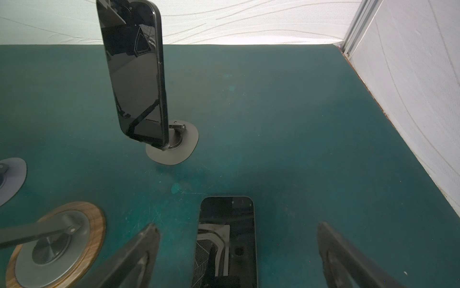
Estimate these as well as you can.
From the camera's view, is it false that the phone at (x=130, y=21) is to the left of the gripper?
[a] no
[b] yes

[a] no

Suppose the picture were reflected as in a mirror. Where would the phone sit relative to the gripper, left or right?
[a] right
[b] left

[a] right

